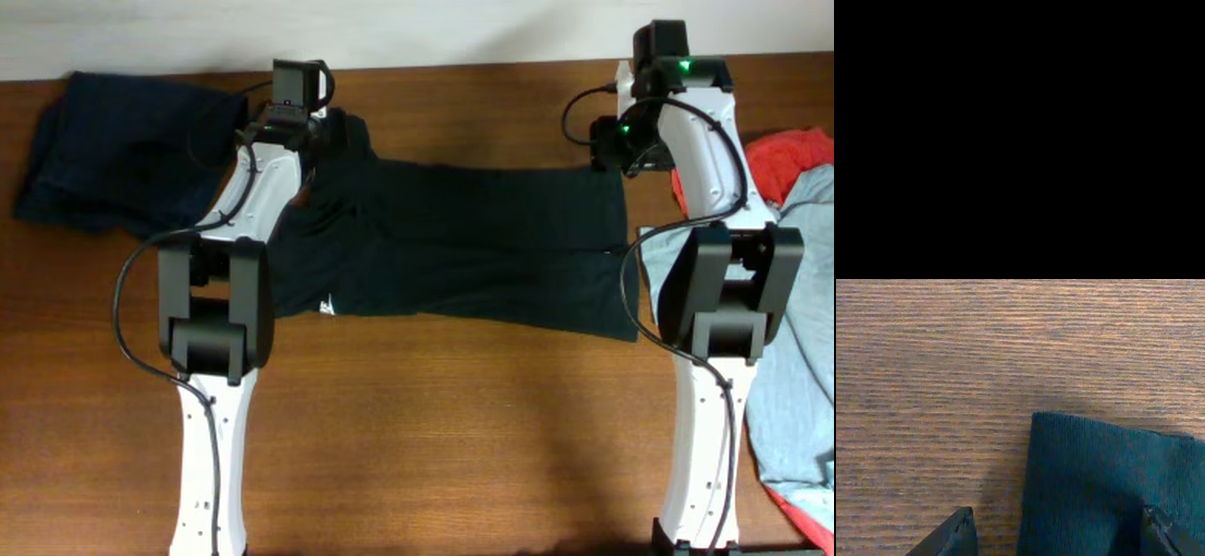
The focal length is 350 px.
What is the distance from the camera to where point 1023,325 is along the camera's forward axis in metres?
0.116

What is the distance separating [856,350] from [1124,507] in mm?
94

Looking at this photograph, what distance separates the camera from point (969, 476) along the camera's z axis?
0.349 ft

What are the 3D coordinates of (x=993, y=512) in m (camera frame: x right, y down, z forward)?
(-0.007, 0.027, 0.104)

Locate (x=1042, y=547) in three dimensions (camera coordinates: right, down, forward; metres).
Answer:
(0.006, 0.036, 0.099)

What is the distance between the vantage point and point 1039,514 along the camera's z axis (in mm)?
101

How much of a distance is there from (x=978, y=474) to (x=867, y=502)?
0.031 meters

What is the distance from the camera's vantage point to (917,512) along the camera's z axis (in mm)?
104

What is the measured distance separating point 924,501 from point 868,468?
0.019 m

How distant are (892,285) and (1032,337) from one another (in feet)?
0.159

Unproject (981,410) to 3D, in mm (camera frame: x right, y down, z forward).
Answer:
(-12, -2, 110)

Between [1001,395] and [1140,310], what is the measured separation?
57 mm

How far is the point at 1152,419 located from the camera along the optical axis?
0.111 meters

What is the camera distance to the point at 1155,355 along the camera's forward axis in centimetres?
11.5

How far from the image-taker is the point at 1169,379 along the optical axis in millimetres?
114

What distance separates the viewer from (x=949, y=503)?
10.5 centimetres

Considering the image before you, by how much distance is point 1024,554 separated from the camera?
0.326 ft

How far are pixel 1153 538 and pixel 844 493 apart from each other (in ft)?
0.275
